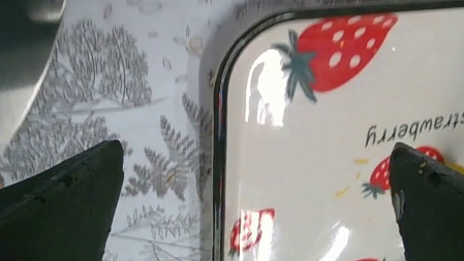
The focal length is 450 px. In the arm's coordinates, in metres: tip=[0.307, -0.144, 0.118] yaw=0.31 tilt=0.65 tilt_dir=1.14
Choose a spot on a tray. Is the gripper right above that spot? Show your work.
Tray: pixel (446, 76)
Going straight down, the gripper lands at: (163, 59)
Error right in the image ≈ 0.215 m
Error up in the image ≈ -0.046 m
Image right, in the arm's axes = (cos(yaw), sin(yaw)) = (cos(0.31), sin(0.31)) = (0.952, 0.305)
Image up, in the arm's axes = (-sin(yaw), cos(yaw)) = (-0.305, 0.952)
Move = error right * image right + error up * image up = 0.215 * (0.952, 0.305) + (-0.046) * (-0.305, 0.952) = (0.219, 0.022) m
New position = tip + move = (0.307, -0.144) + (0.219, 0.022) = (0.526, -0.122) m
Distance to move = sqrt(0.219^2 + 0.022^2) = 0.220 m
Lined up (within 0.02 m)? 0.220 >= 0.02, so no
